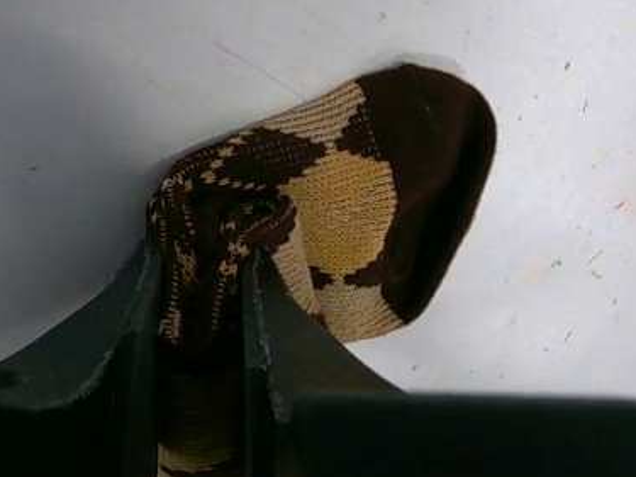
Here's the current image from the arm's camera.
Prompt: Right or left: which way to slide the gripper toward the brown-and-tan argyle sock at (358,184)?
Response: The answer is right.

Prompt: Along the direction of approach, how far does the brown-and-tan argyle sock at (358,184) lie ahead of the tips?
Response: Still 0.8 in.

